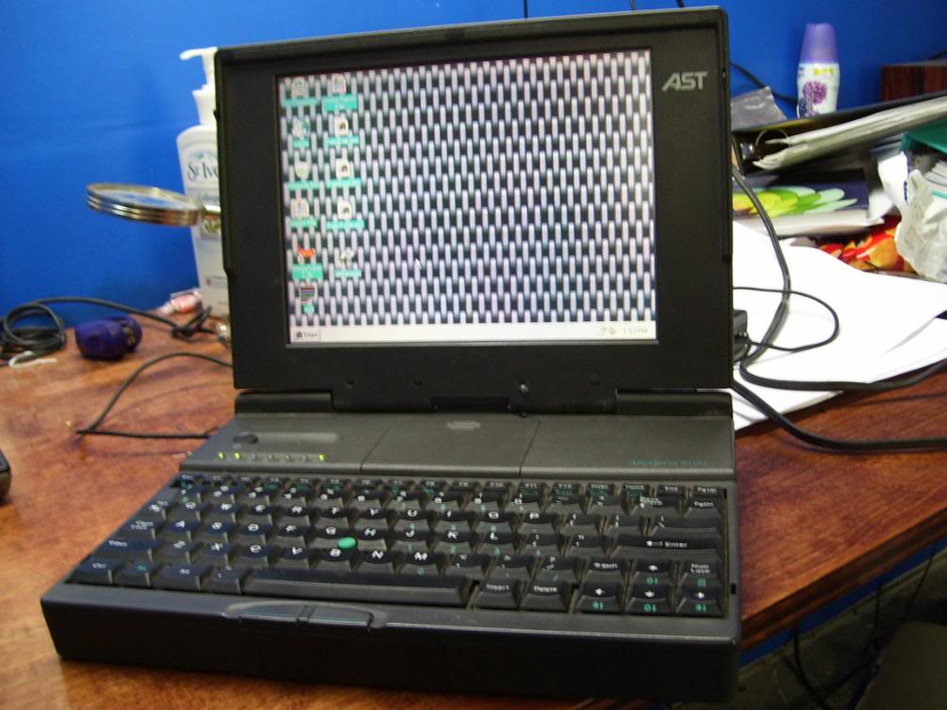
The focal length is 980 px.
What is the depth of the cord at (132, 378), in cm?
71.8
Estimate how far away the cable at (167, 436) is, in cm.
71.8
